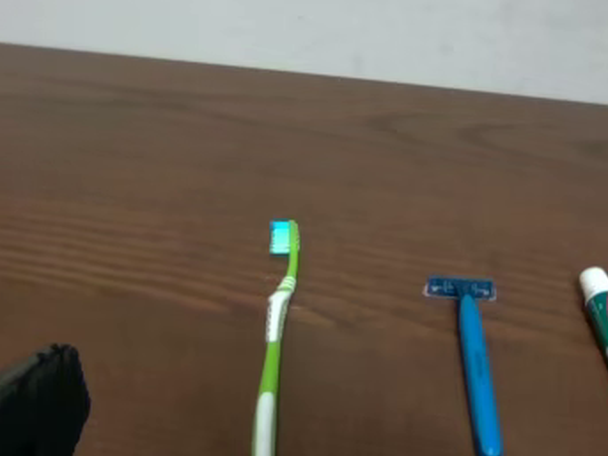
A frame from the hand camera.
Suppose the arm on whichever side of the frame is closer handles the white cap located at x=594, y=277. Is that the right-side arm? Format: JSON
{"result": "yes"}
To move the view from the white cap located at x=594, y=277 over to the blue razor located at x=468, y=290, should the frame pan right or left? Format: JSON
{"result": "left"}
Which direction should a lid resting on the toothbrush located at x=282, y=228 be shifted in the image to cover the blue razor located at x=468, y=290 instead, left or right? Format: JSON
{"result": "right"}
